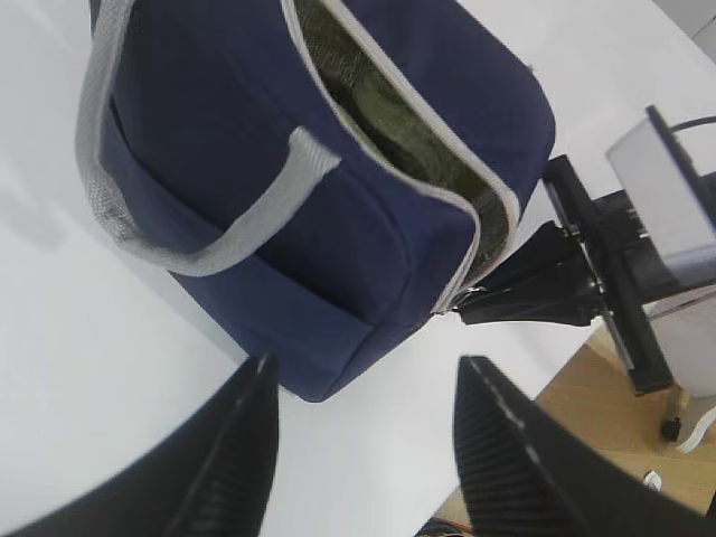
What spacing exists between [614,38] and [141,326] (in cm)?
62.2

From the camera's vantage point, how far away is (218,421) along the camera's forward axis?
8.8cm

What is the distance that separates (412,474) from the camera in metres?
0.377

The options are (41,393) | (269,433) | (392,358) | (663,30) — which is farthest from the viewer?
(663,30)

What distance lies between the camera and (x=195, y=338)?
1.214 feet

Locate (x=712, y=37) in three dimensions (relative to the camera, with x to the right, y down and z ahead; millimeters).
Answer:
(473, -285, 740)

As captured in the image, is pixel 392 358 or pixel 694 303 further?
pixel 694 303

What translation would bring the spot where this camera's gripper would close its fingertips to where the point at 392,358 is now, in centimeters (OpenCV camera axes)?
(2.3, 4.8, 28.6)

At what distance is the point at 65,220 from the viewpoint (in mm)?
375

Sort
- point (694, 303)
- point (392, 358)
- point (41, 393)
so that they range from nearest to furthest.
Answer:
point (41, 393)
point (392, 358)
point (694, 303)

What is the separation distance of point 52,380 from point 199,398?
8.6 cm

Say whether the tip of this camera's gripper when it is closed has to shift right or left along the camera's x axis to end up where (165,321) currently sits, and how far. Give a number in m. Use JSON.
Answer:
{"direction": "left", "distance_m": 0.131}

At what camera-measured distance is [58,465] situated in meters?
0.318

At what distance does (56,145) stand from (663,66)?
66.4 centimetres

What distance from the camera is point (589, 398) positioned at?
1.406m

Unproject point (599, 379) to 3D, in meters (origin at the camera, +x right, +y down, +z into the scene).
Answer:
(0.626, 0.335, 1.441)

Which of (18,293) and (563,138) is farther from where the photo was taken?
(563,138)

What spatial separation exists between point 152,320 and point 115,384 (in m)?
0.045

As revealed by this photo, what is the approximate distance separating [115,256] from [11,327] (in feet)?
0.240

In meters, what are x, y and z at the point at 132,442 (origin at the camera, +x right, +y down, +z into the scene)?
(-0.136, 0.116, 0.335)

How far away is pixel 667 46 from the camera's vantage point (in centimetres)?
69.5

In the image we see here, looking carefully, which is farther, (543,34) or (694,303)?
(694,303)

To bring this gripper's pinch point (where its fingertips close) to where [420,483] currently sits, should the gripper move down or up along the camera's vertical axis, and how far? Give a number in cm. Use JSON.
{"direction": "down", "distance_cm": 12.7}

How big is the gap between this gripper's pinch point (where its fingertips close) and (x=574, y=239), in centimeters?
20.3

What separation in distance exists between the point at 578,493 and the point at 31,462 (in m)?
0.337

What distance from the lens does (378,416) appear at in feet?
1.266

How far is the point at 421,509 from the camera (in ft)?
1.211
